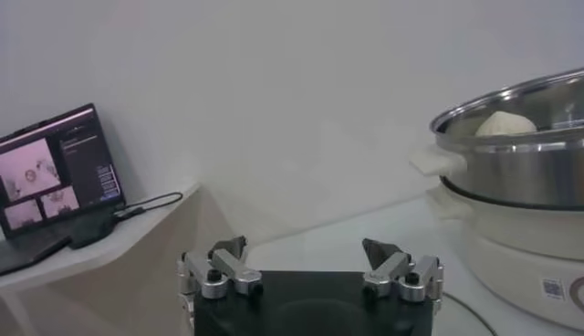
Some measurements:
camera range gap point (163, 186) over point (446, 258) - 28.8 cm
measured depth of the laptop @ (56, 173) - 74.0 cm
estimated 3D distance, the laptop @ (56, 173) to point (446, 258) - 88.6 cm
camera range to point (119, 204) - 72.3 cm
more distant: point (506, 265) or point (328, 61) - point (328, 61)
measured depth of point (255, 112) - 69.5 cm
